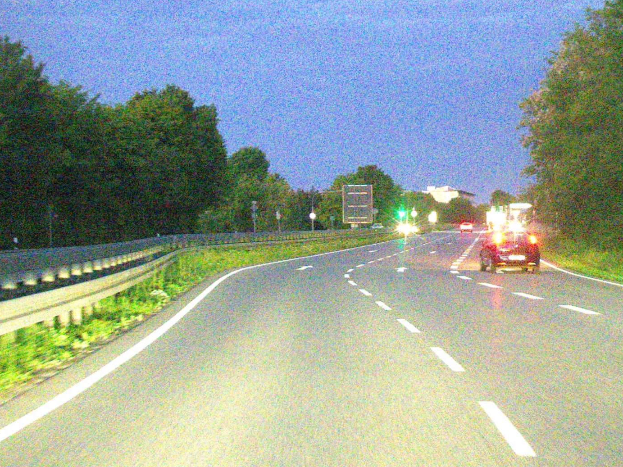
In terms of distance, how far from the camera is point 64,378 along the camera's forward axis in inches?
594

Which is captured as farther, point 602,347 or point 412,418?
point 602,347

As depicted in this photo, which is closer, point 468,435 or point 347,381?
point 468,435

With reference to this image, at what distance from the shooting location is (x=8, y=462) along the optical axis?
9.90 meters

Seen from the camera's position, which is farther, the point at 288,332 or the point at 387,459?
the point at 288,332

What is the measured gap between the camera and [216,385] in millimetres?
14844

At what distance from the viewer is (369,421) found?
12.5 m

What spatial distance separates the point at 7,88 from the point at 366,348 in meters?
52.9

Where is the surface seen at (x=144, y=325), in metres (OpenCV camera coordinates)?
(-2.50, 1.37, 23.12)

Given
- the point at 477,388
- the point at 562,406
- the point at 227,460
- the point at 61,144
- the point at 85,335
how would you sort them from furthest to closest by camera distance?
1. the point at 61,144
2. the point at 85,335
3. the point at 477,388
4. the point at 562,406
5. the point at 227,460

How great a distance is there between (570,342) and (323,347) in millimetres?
4082

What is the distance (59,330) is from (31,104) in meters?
58.3

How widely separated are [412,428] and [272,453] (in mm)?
1793

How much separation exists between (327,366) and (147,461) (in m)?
7.18

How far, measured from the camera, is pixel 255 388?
14.5 metres

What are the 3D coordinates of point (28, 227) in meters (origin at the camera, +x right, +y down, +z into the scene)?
(-14.23, -0.30, 77.58)

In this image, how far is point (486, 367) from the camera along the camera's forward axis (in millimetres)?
17422

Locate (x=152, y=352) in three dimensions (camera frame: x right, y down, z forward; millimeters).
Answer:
(-1895, 1405, 18357)

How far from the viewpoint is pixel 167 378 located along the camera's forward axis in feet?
50.1

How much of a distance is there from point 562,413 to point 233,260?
1485 inches

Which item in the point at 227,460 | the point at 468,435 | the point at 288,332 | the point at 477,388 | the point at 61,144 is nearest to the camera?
the point at 227,460

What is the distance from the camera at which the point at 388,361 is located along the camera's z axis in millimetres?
17968

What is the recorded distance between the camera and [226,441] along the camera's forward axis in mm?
10980
